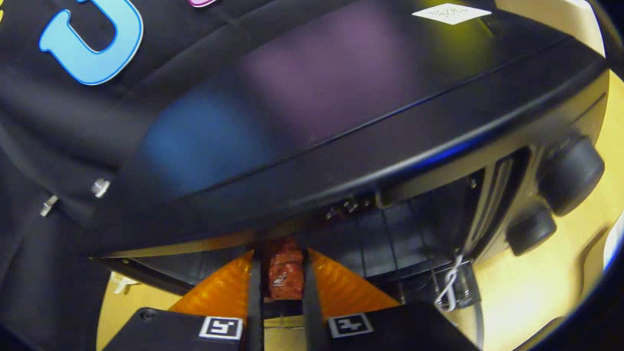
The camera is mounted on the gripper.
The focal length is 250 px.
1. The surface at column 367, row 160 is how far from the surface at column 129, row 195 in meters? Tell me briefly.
About 0.157 meters, straight-line.
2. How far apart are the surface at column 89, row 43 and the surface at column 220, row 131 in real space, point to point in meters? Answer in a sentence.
I get 0.646 meters.
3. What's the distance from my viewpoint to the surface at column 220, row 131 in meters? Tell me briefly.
Around 0.127 meters.
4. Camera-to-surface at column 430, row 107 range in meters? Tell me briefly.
Estimated at 0.070 meters.
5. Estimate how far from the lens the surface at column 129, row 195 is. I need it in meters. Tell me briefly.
Depth: 0.139 meters.
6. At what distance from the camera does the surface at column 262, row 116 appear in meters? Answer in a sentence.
The surface at column 262, row 116 sits about 0.114 meters away.
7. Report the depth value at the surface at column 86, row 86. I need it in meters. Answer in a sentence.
It's 0.430 meters away.
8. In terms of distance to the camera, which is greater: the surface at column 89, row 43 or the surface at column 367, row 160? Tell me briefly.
Farther: the surface at column 89, row 43
